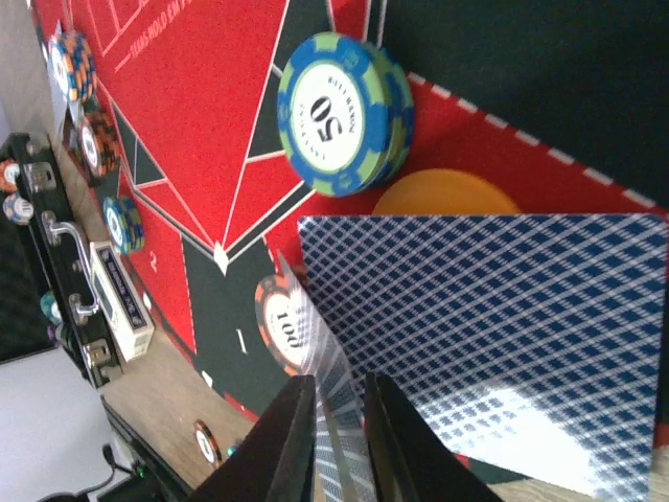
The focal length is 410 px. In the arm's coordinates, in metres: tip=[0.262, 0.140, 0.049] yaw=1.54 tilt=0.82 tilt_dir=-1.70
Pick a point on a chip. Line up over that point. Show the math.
Chip: at (336, 99)
Spot straight below the gripper: (413, 350)
Gap right in the image: about -0.022 m
Gap up in the image: about 0.064 m
Image right, in the arm's axes = (cos(yaw), sin(yaw)) = (cos(1.54), sin(1.54)) = (0.031, 1.000)
Image up, in the arm's axes = (-sin(yaw), cos(yaw)) = (-1.000, 0.031)
Move = gap right * image right + gap up * image up = -0.022 * (0.031, 1.000) + 0.064 * (-1.000, 0.031) = (-0.065, -0.020) m
Target = tip + move = (0.262, 0.140) + (-0.065, -0.020) = (0.197, 0.120) m
Length of the move = sqrt((-0.065)^2 + (-0.020)^2) = 0.068 m
Lined up before moving (within 0.02 m)? 0.068 >= 0.02, so no
